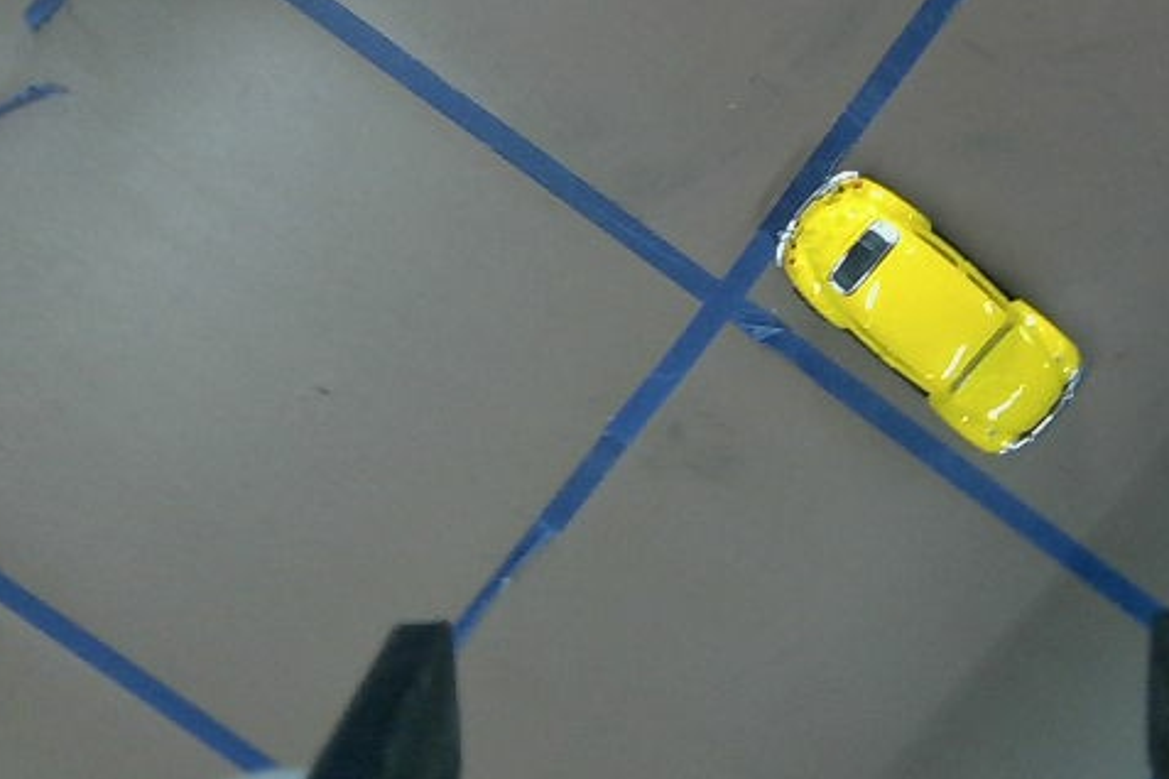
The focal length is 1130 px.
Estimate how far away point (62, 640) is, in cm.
41.3
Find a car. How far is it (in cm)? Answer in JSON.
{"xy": [996, 371], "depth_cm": 37.4}
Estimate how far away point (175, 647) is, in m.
0.413
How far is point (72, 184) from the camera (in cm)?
39.4
